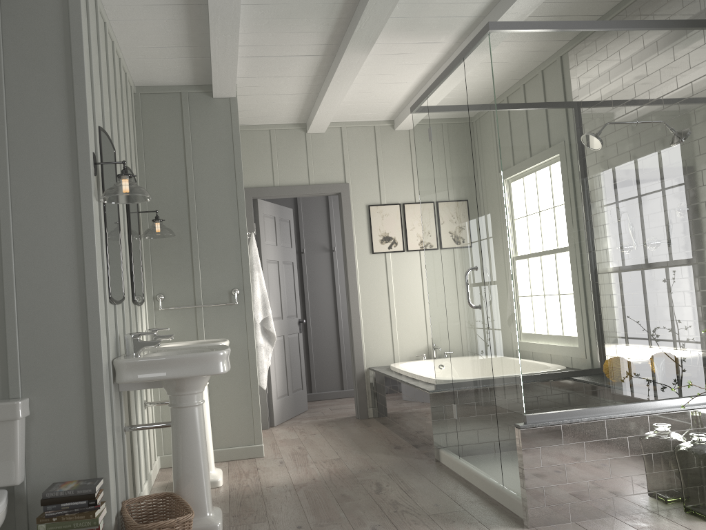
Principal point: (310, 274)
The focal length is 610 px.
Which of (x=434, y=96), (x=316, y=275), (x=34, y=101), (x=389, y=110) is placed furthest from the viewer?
(x=316, y=275)

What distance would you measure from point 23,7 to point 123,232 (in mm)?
1266

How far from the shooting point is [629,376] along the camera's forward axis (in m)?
2.91

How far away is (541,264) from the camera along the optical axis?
114 inches

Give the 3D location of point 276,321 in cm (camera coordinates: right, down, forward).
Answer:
(-32, 44, 579)

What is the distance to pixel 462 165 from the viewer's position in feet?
10.9

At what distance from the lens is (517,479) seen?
295 centimetres

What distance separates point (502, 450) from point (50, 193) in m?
2.49

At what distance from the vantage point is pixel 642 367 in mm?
2922

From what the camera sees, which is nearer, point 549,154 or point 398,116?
point 549,154

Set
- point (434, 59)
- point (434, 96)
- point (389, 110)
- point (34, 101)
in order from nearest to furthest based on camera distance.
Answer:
point (34, 101), point (434, 96), point (434, 59), point (389, 110)

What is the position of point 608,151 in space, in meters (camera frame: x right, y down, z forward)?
(1.45, -0.60, 2.97)

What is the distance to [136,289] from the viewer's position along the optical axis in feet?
12.5

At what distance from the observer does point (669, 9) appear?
336cm

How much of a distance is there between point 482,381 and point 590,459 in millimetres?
647

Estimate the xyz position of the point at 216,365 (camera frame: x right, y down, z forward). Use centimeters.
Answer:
(-45, 43, 290)

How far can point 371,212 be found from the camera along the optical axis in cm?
574

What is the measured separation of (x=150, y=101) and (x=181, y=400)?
2476 mm

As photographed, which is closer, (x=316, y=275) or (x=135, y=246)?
(x=135, y=246)

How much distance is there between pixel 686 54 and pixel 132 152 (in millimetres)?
3261

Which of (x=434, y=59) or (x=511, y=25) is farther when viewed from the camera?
(x=434, y=59)

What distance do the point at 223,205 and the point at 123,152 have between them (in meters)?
0.95

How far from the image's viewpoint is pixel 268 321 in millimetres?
4690
